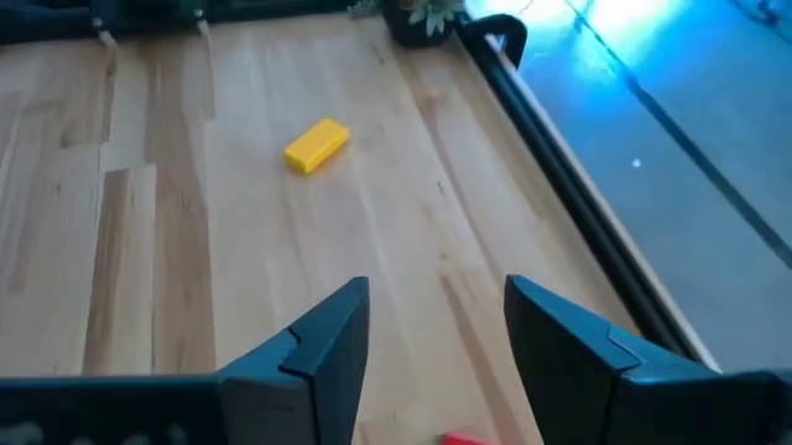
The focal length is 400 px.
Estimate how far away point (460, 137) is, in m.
0.415
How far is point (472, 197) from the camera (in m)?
0.377
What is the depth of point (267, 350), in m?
0.067
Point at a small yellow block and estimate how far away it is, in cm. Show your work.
Location: (319, 142)
Edges: (291, 166), (340, 125)
Size in the image = sqrt((340 - 291)^2 + (166 - 125)^2) = 64 px
Actual size: about 6.5 cm
Distance from the camera = focal length * actual size / size in the image = 400 * 6.5 / 64 = 40.6 cm
